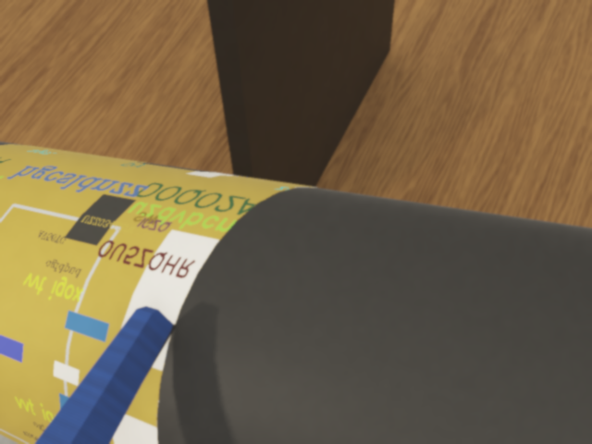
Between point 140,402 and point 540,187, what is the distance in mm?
1652

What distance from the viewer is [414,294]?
137 millimetres

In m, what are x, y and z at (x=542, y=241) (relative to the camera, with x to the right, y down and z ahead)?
(0.044, 0.004, 0.141)

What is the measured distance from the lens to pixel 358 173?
1.745 m

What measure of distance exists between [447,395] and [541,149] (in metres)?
1.739

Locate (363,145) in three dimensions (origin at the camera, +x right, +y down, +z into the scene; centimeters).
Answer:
(15.5, -17.4, 179.0)

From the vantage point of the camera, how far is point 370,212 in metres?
0.163

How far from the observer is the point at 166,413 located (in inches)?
6.17

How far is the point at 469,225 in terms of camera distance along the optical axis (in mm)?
152

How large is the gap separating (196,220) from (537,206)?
1601mm

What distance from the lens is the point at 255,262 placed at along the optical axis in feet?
0.517

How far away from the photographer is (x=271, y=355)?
0.144 metres

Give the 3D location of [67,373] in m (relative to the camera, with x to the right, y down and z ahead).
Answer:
(-0.051, 0.034, 0.175)

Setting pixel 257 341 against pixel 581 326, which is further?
pixel 257 341

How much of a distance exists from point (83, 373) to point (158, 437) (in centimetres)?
2.5

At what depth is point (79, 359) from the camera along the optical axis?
6.78 inches

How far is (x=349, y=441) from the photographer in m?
0.132

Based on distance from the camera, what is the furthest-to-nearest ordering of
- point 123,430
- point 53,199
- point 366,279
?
point 53,199, point 123,430, point 366,279

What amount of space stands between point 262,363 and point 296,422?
0.043 ft

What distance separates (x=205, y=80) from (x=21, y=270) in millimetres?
1775

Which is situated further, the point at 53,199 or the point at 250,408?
the point at 53,199

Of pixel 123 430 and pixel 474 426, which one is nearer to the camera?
pixel 474 426

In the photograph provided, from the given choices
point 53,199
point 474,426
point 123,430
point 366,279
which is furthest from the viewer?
point 53,199
